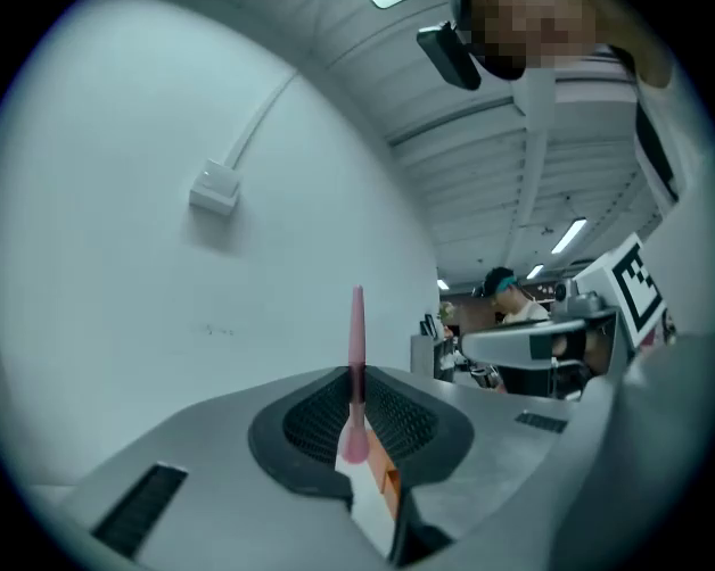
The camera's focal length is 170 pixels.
The depth of point (376, 353) is 66 centimeters.
The depth of the stick located at (358, 334) is 11 centimeters.
The depth of point (437, 192) is 184 centimeters.
The depth of point (502, 181) is 145 centimeters.
The depth of point (471, 267) is 421 centimeters.
